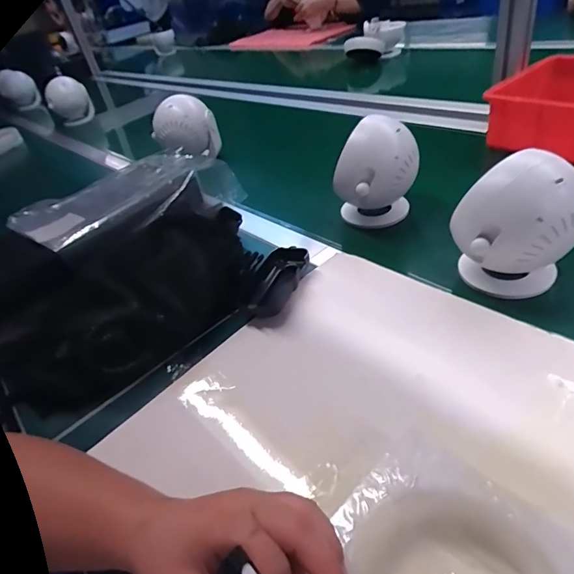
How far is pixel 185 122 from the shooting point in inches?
30.25

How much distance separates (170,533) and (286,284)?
29.3 cm

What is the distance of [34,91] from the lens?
1.548m

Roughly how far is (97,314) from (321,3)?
163.0 cm

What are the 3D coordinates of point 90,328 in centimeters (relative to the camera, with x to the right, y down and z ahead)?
(-20.2, 4.3, 43.1)

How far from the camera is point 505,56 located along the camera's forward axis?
64.7 cm

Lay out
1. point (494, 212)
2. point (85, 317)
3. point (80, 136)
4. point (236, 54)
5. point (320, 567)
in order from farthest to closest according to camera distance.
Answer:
point (236, 54) > point (80, 136) > point (85, 317) > point (494, 212) > point (320, 567)

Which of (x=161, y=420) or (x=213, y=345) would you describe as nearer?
(x=161, y=420)

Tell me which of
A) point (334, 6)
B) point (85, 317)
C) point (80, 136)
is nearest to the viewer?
point (85, 317)

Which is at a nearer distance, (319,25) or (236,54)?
(319,25)

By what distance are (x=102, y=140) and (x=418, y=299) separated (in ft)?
3.826

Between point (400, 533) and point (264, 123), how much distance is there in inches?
34.76

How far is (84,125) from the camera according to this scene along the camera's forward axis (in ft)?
4.206

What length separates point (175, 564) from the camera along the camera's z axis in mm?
221

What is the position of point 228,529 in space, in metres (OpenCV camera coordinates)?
(-0.031, 0.128, 0.220)

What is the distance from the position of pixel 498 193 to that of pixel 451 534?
0.270 metres

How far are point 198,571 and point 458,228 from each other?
347mm

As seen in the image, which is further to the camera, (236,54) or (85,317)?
(236,54)

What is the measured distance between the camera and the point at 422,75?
1.299m

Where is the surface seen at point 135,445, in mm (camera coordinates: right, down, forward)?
(-135, 142, 375)

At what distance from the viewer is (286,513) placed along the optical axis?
0.231 m

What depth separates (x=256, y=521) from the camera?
8.88 inches

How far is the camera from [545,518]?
237 mm
